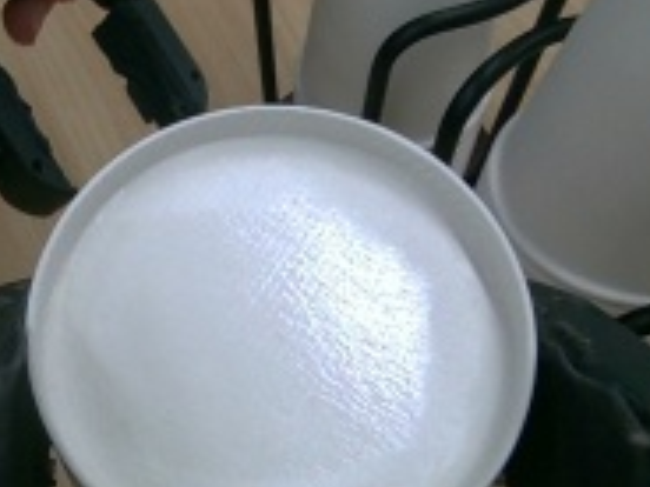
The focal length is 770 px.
Which object lies further away from the lens, the spot at pixel (362, 1) or the single paper cup at (280, 382)? Answer: the spot at pixel (362, 1)
Tell me the distance from the viewpoint to the spot at pixel (294, 414). Answer: approximately 0.081 m
What distance separates the spot at pixel (577, 358) from the camera? Answer: approximately 0.085 m
Depth to the spot at pixel (143, 224), please. Answer: approximately 0.090 m
Quick one: depth of the spot at pixel (136, 471)? Answer: approximately 0.075 m
What's the camera depth reading for the spot at pixel (446, 418)? Answer: approximately 0.083 m
Estimate the distance between the camera and the spot at pixel (245, 259). Answer: approximately 0.089 m
